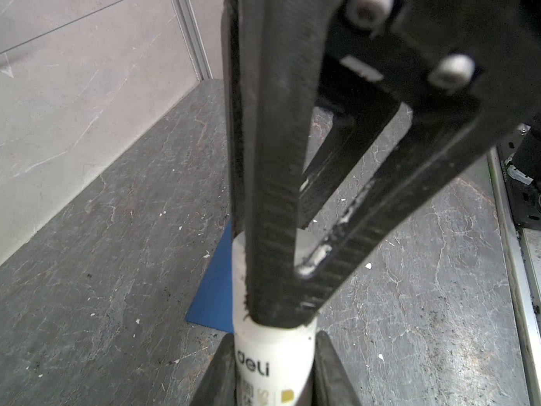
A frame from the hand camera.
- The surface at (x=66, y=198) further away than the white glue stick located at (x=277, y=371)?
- Yes.
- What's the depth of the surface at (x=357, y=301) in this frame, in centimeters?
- Roughly 30.6 cm.
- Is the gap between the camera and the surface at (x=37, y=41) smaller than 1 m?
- Yes.
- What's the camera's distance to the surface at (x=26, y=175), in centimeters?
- Roughly 47.2 cm.
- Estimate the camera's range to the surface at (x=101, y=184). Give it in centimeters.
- Roughly 53.6 cm.
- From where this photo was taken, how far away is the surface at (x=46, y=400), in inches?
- Roughly 11.5 in.
